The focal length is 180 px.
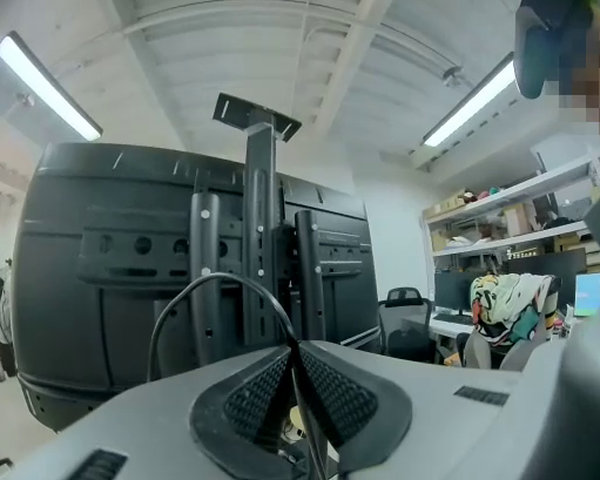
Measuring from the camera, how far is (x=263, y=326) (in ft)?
1.06

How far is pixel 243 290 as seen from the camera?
0.32m

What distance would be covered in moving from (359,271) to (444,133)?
1.83 meters

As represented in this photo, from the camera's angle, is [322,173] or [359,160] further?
[359,160]

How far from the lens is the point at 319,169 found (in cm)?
180.5

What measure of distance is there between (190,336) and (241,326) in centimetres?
10.6

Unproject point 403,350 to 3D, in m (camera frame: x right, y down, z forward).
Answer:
(0.985, 1.028, 1.355)

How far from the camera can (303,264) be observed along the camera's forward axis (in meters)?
0.37

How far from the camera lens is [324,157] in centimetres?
186.5

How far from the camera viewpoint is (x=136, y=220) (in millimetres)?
243

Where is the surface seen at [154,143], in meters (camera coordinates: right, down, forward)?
(-1.584, -1.089, 1.487)

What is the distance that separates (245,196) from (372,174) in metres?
2.15

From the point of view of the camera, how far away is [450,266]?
1986mm

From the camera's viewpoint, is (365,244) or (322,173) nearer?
(365,244)

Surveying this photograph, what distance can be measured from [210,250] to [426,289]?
8.366 feet

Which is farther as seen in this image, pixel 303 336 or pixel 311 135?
pixel 311 135

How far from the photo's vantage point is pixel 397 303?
1.54 meters

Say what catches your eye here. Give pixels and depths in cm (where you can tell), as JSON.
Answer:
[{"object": "screen stand", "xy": [260, 220], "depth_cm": 37.1}, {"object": "cable", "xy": [213, 276]}]
